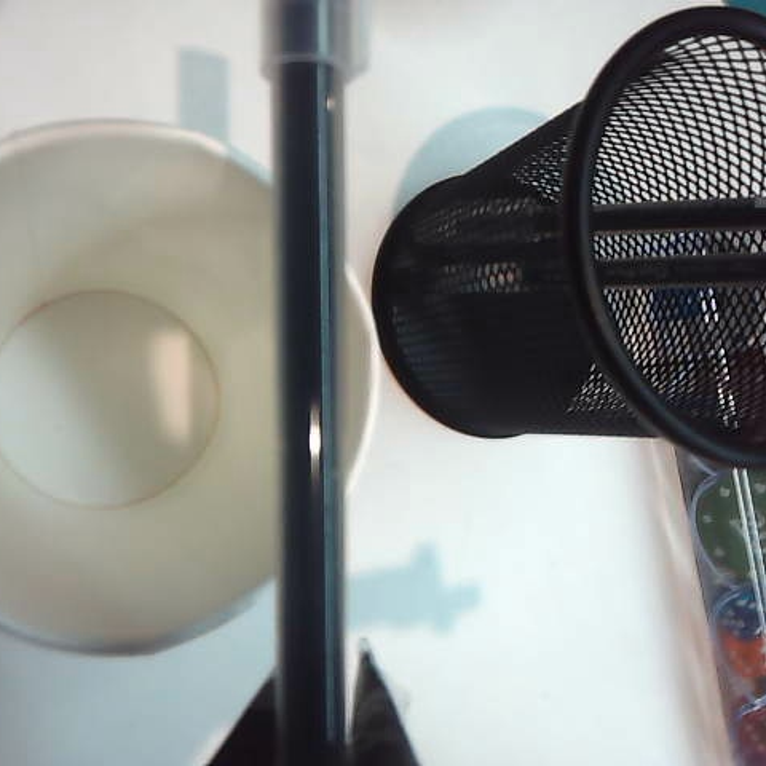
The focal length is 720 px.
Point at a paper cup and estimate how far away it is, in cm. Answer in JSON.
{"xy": [98, 383], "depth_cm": 17.6}
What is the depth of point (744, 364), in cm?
17.1
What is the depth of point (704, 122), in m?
0.170
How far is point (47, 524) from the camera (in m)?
0.152
